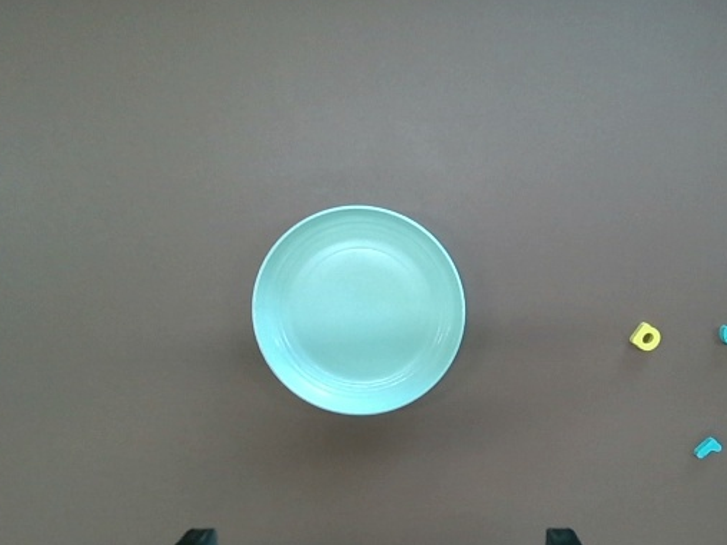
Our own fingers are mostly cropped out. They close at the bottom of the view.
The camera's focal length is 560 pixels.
**Vertically, in the gripper's view, how far is the pale mint-green plate near (358, 302) from the jaws' center line?
(A) 5.7 cm up (B) 5.7 cm down**
A

**What is the depth gap between the gripper fingertips and the pale mint-green plate near (358, 302), along the approach direction only?
(A) 16.0 cm (B) 37.6 cm (C) 24.5 cm**
B

**Camera view: the pale mint-green plate near (358, 302) left or right of the gripper?
(A) right (B) left**
B

